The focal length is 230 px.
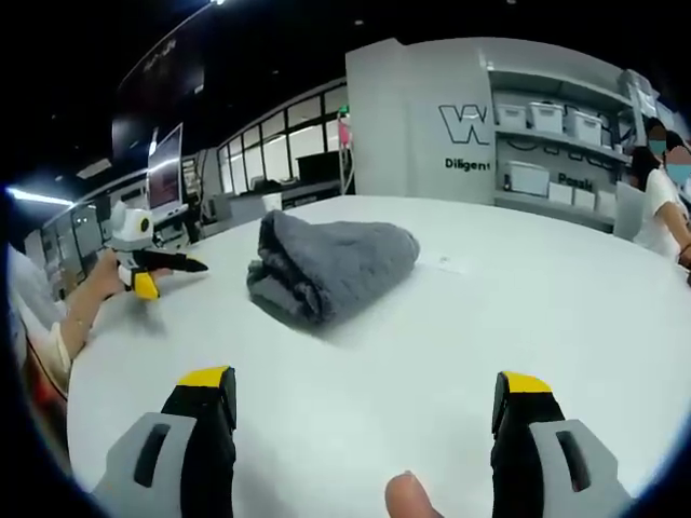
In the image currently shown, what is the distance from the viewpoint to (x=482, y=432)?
0.104 meters

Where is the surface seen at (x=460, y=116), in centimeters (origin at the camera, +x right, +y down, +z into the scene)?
(110.9, -164.8, 187.9)

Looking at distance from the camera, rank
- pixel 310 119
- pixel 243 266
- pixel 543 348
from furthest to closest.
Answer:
pixel 310 119
pixel 243 266
pixel 543 348

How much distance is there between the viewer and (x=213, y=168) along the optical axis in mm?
5338

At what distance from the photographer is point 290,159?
4.130 m

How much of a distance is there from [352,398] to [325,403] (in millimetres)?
20

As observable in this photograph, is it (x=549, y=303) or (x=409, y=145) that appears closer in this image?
(x=549, y=303)

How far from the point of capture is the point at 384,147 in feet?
7.917

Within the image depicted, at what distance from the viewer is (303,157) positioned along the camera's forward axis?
11.722 feet

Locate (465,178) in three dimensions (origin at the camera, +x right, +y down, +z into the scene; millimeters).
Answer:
(1174, -977, 2149)

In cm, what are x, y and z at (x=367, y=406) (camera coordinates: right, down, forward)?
(0.7, 9.7, 13.9)

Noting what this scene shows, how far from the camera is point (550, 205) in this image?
1.361 metres

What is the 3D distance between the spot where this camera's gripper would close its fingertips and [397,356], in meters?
0.061

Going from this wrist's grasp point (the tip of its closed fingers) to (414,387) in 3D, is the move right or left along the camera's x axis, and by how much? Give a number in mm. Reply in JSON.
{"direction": "right", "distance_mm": 31}

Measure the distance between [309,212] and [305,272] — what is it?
0.659 meters

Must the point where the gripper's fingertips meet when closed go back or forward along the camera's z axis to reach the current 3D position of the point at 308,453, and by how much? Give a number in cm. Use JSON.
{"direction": "back", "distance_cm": 2.2}

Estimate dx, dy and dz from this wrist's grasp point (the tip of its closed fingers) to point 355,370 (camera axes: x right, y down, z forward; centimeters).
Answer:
(-1.3, 2.7, 4.3)

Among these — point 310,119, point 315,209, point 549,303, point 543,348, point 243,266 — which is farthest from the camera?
point 310,119

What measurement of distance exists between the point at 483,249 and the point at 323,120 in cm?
404.7

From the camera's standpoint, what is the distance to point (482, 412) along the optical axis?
0.385ft

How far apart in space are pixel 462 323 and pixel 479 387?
0.080 metres

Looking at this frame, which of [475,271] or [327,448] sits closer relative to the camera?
[327,448]

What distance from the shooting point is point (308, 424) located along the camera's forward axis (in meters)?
0.127

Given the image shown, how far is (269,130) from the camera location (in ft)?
13.483

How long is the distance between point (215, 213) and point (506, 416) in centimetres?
599.0

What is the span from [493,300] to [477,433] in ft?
0.552

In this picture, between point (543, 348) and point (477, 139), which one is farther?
point (477, 139)
